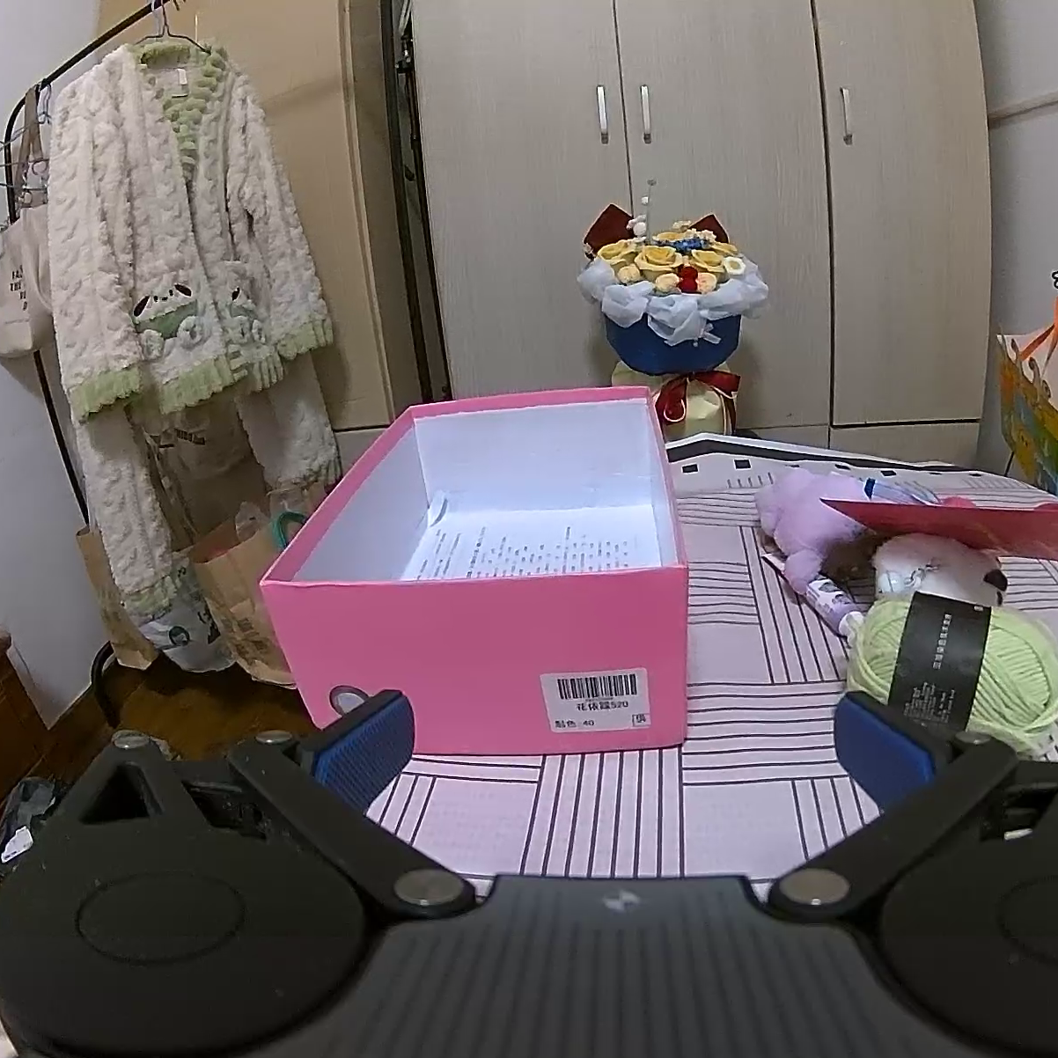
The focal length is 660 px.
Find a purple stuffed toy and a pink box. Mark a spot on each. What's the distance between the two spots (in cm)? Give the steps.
Purple stuffed toy: pixel (808, 530), depth ≈ 44.6 cm
Pink box: pixel (554, 617), depth ≈ 28.6 cm
Difference across the image ≈ 16.6 cm
Depth difference = 44.6 - 28.6 = 16.0 cm
Straight-line distance = √(difference across the image² + depth difference²) = √(16.6² + 16.0²) = 23.1 cm
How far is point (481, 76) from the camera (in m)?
0.902
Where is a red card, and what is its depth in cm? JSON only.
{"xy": [1052, 530], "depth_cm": 27.7}
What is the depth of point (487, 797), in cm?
30.7
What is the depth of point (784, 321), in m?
1.118
